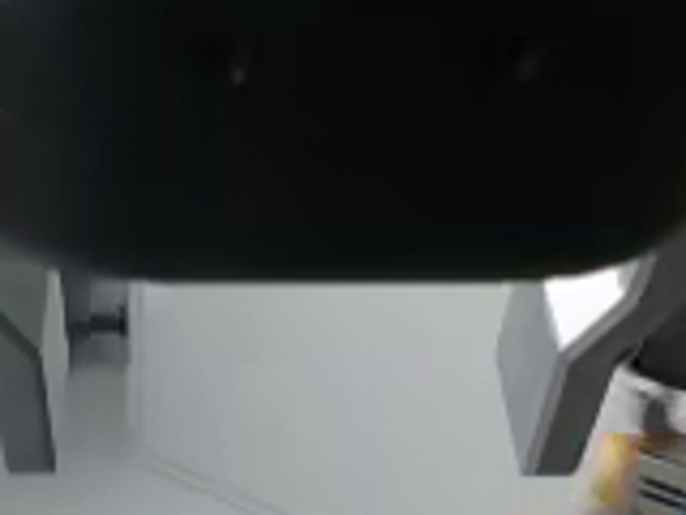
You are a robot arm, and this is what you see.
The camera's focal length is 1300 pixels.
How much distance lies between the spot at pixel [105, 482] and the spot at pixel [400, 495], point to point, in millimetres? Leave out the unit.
502
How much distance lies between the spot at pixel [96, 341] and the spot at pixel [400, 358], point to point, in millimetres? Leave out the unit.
841
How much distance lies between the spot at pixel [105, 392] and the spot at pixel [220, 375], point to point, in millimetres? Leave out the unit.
442
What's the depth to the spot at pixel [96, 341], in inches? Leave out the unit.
90.5
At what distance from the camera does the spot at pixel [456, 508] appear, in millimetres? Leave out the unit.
1648
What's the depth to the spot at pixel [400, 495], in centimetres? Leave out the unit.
169.4
